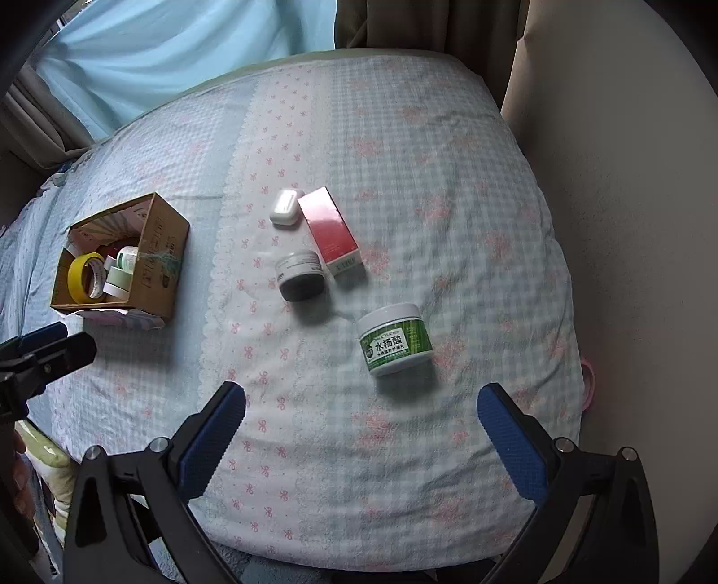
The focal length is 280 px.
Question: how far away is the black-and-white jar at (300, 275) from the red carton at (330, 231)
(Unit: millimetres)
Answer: around 64 millimetres

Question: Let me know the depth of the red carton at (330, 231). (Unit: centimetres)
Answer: around 31.2 centimetres

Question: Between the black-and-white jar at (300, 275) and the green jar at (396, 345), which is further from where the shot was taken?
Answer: the black-and-white jar

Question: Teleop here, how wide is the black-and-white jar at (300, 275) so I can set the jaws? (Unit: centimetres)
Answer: around 5.3 centimetres

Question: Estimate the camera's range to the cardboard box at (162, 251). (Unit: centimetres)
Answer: around 31.7 centimetres

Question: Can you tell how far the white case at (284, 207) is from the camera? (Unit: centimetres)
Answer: around 35.1 centimetres

